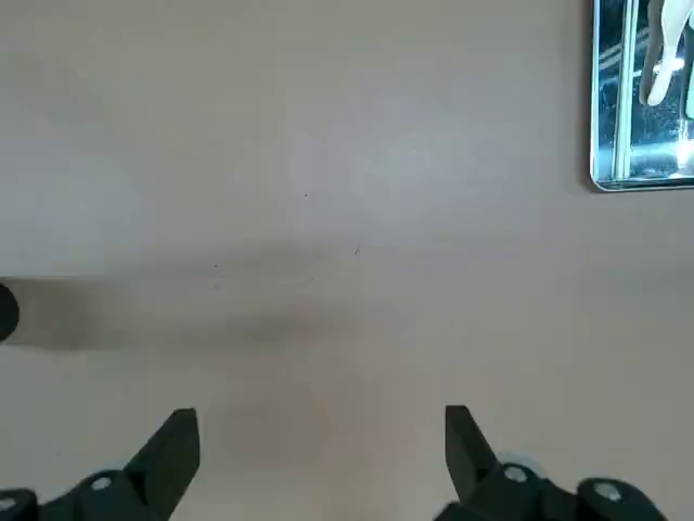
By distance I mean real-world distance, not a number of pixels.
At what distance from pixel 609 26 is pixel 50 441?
952 millimetres

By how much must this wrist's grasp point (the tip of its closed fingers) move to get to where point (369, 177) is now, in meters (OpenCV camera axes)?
(0.036, -0.167, 0.403)

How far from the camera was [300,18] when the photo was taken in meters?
0.532

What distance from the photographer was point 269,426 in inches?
23.72

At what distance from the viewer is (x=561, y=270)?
57.7cm

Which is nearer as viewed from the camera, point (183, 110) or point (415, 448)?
point (183, 110)

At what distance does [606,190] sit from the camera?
55.4cm

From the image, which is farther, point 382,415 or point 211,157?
point 382,415

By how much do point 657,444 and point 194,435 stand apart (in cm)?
71.8

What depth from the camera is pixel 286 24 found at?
532mm

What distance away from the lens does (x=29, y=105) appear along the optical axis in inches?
21.30

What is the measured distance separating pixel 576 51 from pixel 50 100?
0.685 meters

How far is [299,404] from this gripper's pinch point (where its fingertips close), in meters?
0.471

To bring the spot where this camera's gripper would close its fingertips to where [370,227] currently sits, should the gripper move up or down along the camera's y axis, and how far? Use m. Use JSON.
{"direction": "up", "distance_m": 0.102}

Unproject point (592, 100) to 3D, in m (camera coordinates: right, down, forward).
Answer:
(0.320, -0.212, 0.546)

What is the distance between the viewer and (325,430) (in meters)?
0.604

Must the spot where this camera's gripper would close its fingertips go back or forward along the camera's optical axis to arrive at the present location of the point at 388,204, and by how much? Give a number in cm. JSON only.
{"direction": "forward", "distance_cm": 40.8}

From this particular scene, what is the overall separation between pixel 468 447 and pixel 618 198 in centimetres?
57.9

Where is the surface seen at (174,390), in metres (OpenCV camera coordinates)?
(-0.248, 0.182, 0.594)

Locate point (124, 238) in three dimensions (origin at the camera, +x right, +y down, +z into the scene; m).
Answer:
(-0.303, -0.033, 0.565)

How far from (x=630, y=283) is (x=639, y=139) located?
195mm

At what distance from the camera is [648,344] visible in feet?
1.942

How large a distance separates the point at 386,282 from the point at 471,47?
0.326m

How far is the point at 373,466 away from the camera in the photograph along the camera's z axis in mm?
612

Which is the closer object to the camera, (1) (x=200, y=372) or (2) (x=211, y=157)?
(2) (x=211, y=157)
